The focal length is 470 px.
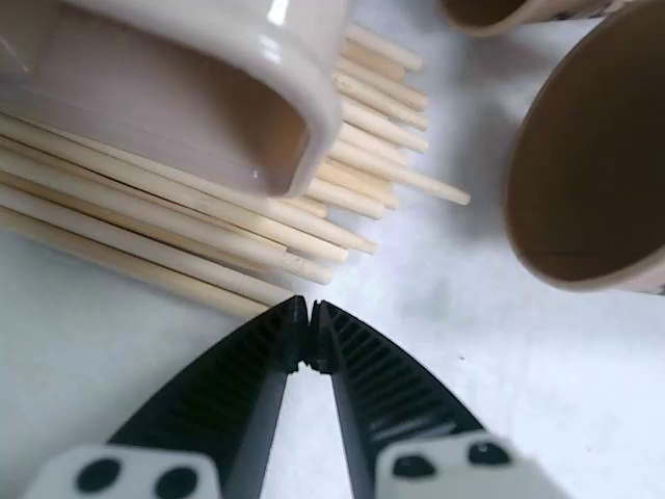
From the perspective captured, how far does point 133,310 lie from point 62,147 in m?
0.051

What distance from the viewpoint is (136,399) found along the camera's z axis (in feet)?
0.457

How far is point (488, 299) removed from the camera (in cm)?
16.6

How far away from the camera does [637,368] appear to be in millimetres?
173

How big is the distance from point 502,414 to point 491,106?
0.109 metres

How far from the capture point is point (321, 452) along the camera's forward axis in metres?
0.149

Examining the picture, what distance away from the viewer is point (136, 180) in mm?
136

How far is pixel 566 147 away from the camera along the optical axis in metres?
0.161

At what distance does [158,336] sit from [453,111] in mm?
124

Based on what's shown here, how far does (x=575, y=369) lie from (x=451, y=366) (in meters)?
0.047

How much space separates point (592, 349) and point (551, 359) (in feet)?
0.057

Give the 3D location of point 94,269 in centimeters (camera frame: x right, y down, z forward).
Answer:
(-7.4, 0.6, 14.1)

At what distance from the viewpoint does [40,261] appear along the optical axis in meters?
0.138

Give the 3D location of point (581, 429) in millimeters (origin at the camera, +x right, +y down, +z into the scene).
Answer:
(85, 64, 167)

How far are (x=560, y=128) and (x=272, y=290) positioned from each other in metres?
0.111

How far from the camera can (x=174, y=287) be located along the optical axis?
0.139 metres

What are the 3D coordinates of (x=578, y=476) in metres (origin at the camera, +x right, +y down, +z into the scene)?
(0.083, 0.079, 0.165)

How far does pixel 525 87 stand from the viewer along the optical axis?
0.175 metres
